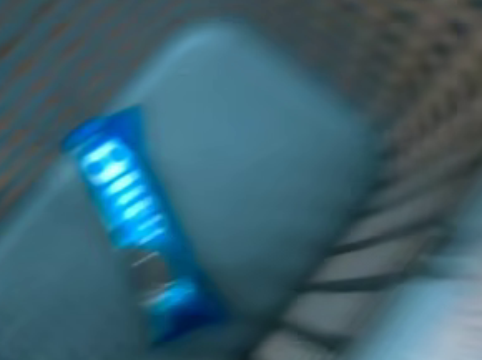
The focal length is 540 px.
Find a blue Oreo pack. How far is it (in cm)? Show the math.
Pixel: (180, 299)
Edge pixels: (97, 118), (187, 331)
Size in pixels = √((187 - 97)² + (331 - 118)²) = 231 px
True size ≈ 19.4 cm
Distance from the camera = focal length · true size / size in pixels = 540 · 19.4 / 231 = 45.4 cm
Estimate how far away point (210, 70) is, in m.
0.48
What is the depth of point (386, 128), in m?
0.44
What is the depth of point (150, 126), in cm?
47.6
